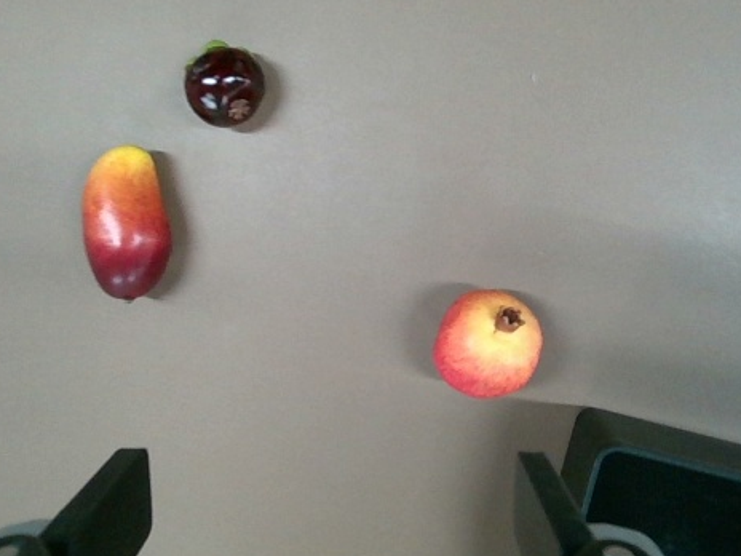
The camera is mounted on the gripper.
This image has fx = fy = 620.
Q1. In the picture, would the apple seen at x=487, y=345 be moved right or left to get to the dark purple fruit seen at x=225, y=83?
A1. left

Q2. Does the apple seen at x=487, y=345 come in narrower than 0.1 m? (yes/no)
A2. yes

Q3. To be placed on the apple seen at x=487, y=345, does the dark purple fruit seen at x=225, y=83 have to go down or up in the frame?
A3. down

